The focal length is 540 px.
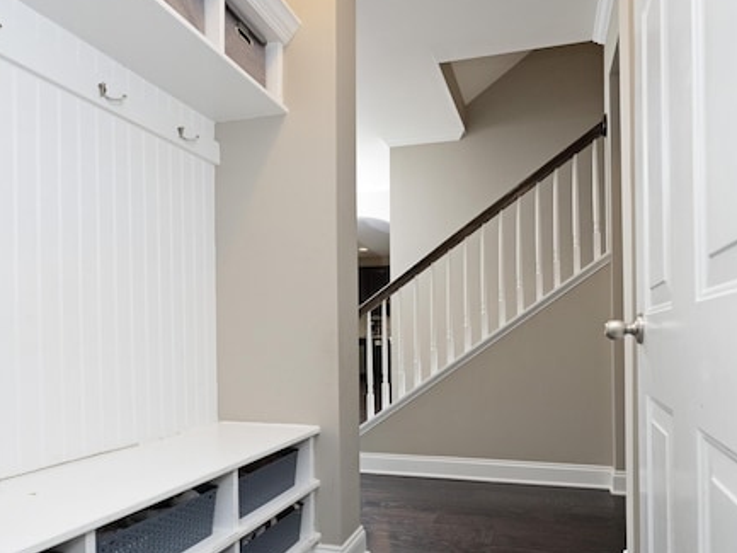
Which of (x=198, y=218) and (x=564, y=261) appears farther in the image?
(x=564, y=261)

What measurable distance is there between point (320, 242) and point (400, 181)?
2.97 metres

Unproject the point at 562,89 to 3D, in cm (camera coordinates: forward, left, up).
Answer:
(448, -156, 149)

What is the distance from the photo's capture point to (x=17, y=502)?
1.09m

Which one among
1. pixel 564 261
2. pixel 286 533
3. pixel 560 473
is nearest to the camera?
pixel 286 533

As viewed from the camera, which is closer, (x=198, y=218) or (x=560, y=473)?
(x=198, y=218)

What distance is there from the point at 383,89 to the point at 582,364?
2.20 meters

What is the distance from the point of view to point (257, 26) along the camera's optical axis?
1.99 metres

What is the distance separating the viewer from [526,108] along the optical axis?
14.9 feet

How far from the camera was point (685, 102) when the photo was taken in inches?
31.0

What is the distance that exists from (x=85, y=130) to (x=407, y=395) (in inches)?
94.6

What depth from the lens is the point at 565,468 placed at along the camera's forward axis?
122 inches

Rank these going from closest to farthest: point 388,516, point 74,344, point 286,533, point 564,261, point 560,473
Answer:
1. point 74,344
2. point 286,533
3. point 388,516
4. point 560,473
5. point 564,261

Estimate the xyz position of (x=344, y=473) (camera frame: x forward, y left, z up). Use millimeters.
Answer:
(1996, 90, -747)

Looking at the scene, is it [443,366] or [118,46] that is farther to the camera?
[443,366]

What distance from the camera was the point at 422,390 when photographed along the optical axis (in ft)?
11.1

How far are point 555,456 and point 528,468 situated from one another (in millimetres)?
172

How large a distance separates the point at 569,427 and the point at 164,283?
2.41 m

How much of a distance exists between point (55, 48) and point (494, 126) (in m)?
3.74

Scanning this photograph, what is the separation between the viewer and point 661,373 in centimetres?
95

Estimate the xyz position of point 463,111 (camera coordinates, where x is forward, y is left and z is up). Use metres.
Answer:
(4.57, -0.78, 1.35)

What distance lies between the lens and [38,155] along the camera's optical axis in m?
1.41

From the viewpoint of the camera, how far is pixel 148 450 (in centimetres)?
160
